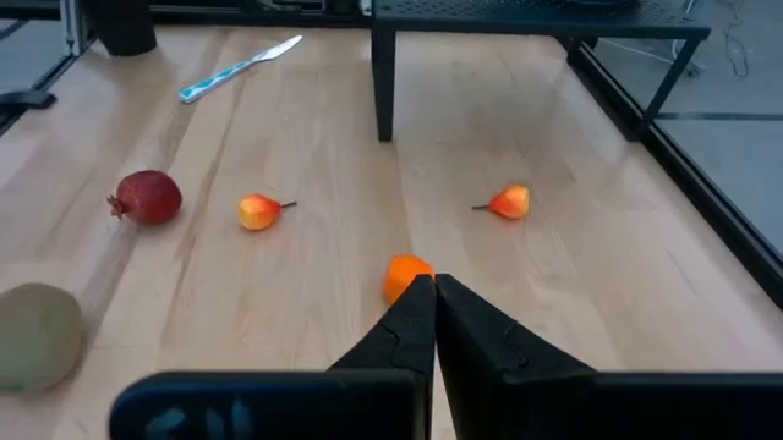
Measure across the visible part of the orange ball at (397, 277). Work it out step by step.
Actual size ≈ 3.6 cm
Edges: (383, 286), (424, 261)
Size in pixels = sqrt((424 - 383)^2 + (286 - 261)^2) = 48 px
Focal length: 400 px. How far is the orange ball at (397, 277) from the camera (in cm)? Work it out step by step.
Distance from the camera = focal length * actual size / size in pixels = 400 * 3.6 / 48 = 30.0 cm
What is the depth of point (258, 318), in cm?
29.5
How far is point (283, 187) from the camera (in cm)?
39.0
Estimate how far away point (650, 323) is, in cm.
31.2
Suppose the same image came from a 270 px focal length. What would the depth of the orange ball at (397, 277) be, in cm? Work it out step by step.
Distance from the camera = focal length * actual size / size in pixels = 270 * 3.6 / 48 = 20.2 cm
